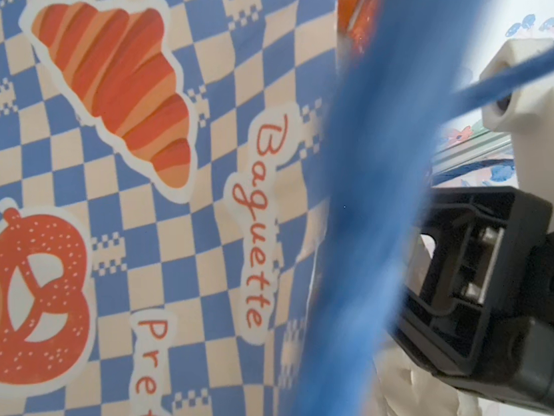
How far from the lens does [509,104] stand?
17.9 cm

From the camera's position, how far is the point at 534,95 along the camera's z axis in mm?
172

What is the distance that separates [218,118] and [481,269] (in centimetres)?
10.6

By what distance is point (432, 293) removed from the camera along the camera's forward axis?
0.17 metres

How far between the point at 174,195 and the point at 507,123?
0.450 ft

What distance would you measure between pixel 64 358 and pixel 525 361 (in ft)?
0.48

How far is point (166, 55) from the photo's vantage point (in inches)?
6.08

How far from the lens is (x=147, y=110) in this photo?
0.513 feet

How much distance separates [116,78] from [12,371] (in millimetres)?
102

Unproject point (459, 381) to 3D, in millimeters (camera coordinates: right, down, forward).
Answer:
(66, 59, 163)

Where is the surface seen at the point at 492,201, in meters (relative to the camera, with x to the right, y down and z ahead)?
(0.079, -0.002, 0.163)

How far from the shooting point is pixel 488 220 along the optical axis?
0.525 ft

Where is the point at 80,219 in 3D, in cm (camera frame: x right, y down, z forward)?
(-7.0, 0.4, 15.9)

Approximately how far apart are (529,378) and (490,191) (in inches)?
2.39

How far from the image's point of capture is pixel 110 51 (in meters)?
0.16

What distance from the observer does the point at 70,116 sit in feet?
0.53

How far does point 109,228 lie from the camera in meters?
0.16

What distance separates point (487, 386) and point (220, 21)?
14.1cm
